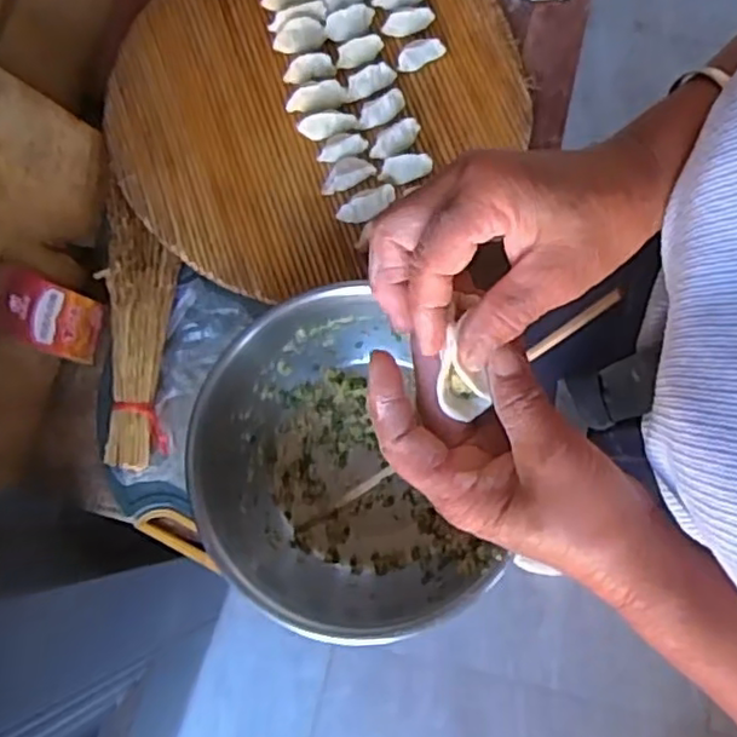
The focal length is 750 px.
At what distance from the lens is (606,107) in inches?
52.47

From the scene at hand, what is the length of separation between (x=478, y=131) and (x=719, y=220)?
480 millimetres

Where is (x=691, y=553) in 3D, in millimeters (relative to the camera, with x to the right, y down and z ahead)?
(131, 75, 301)

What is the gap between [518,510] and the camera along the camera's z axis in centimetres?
30.5

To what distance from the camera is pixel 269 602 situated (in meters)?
0.577

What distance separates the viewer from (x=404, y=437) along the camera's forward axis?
32.3 cm

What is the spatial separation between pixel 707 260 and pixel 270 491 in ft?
1.660

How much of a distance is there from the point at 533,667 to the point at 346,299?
76.9 cm

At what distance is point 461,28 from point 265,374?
390 mm

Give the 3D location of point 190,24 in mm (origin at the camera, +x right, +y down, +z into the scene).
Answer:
(-177, -343, 736)

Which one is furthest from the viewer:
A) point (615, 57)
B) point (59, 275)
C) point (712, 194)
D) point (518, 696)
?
point (615, 57)

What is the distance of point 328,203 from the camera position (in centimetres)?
69.5

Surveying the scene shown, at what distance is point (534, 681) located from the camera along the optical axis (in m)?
1.118

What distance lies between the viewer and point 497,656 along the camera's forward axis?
1146 mm

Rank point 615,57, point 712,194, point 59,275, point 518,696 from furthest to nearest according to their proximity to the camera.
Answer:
point 615,57 → point 518,696 → point 59,275 → point 712,194

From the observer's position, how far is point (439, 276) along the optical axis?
0.303 metres

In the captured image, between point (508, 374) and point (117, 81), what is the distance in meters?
0.584

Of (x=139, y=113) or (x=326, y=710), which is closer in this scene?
(x=139, y=113)

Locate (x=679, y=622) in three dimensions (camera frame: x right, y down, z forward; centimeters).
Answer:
(12.4, 10.1, 29.7)

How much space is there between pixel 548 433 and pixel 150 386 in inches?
18.55

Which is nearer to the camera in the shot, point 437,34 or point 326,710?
point 437,34

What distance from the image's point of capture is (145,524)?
2.275ft
